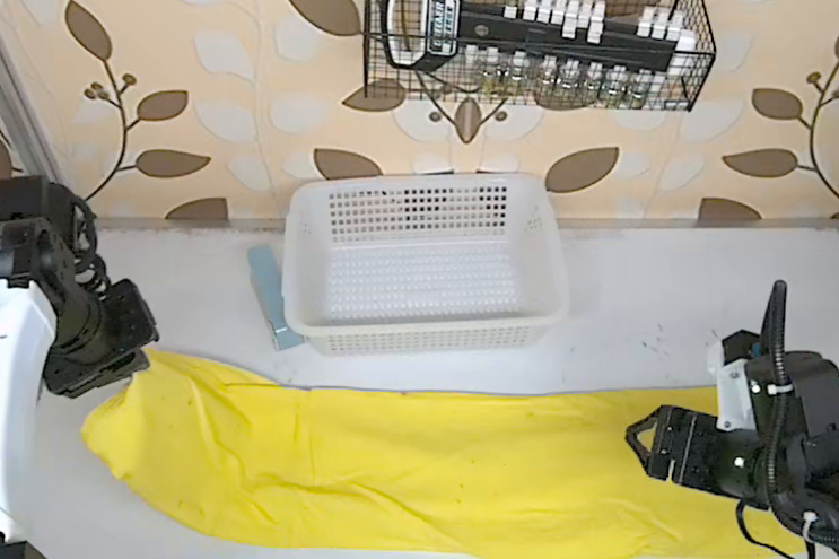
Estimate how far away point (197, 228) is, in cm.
123.1
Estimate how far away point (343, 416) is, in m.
1.007
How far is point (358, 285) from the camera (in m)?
1.160
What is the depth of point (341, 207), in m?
1.153
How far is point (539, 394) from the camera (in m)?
1.037
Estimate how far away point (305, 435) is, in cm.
99.0
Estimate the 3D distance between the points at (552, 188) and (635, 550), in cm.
55.1
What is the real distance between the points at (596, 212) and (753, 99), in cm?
26.4
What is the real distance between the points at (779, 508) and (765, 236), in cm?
73.7
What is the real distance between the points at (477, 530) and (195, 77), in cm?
66.6
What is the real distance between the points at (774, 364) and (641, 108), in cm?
39.5
